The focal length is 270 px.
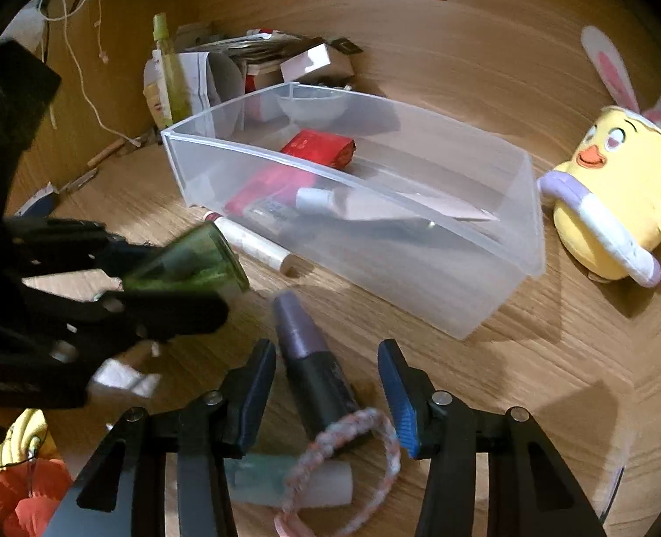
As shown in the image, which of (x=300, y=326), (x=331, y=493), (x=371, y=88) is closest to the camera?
(x=331, y=493)

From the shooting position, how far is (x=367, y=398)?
0.12 m

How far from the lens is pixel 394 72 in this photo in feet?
0.95

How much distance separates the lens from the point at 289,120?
0.28m

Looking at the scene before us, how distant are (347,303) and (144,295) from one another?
11.3 cm

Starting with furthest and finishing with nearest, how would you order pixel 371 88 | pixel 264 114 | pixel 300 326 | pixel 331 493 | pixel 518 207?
pixel 371 88
pixel 264 114
pixel 518 207
pixel 300 326
pixel 331 493

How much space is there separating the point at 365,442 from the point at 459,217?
14.7cm

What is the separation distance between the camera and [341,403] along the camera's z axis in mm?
95

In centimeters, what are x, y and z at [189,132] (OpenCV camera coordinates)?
(-11.6, -11.4, 18.3)

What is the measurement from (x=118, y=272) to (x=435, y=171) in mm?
264

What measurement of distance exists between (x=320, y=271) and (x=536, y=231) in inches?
5.13

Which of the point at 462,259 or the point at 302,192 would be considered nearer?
the point at 462,259

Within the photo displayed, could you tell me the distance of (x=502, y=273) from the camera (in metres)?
0.10

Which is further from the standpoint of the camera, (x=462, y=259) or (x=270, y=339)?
(x=270, y=339)

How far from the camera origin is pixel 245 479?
3.31 inches

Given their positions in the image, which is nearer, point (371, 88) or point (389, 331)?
point (389, 331)

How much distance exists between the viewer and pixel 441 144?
0.706 feet

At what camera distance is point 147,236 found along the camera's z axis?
20.0 cm

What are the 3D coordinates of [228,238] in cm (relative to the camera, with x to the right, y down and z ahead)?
(-7.2, -2.2, 18.3)

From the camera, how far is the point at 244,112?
0.22m

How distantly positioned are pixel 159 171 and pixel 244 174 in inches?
8.55

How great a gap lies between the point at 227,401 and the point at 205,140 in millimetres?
153

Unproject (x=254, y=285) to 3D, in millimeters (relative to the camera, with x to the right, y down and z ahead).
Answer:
(-48, 10, 169)
